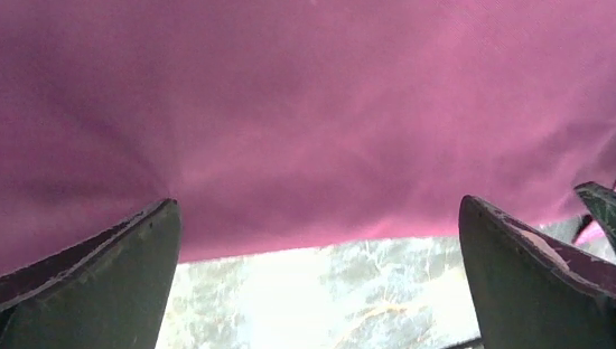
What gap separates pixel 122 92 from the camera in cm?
13.5

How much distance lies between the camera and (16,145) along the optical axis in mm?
129

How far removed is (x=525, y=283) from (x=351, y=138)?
9.3cm

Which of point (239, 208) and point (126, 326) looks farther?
point (239, 208)

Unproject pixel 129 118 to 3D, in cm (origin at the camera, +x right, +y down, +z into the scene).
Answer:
(-5.1, -1.6, 13.9)

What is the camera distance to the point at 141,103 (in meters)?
0.139

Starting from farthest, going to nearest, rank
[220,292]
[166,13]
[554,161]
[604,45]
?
[554,161], [604,45], [220,292], [166,13]

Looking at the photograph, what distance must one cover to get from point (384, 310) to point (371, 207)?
0.078 m

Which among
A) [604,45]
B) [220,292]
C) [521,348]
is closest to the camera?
[521,348]

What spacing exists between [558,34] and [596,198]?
97 millimetres

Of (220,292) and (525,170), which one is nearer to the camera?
(220,292)

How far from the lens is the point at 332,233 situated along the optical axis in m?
0.197

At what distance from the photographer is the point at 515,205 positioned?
25.4 cm

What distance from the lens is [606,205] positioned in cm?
24.7

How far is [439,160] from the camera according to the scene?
20.9 centimetres

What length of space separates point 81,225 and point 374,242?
12.4 centimetres

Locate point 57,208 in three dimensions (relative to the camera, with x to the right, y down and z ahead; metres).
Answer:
(-0.072, 0.010, 0.142)

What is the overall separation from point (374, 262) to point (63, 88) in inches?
6.05

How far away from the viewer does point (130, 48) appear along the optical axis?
13.0 cm

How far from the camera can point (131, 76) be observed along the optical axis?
0.439 feet

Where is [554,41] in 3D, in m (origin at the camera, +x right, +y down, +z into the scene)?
(0.109, -0.059, 0.206)

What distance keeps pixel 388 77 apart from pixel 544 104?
0.098 meters

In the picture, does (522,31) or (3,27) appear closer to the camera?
(3,27)
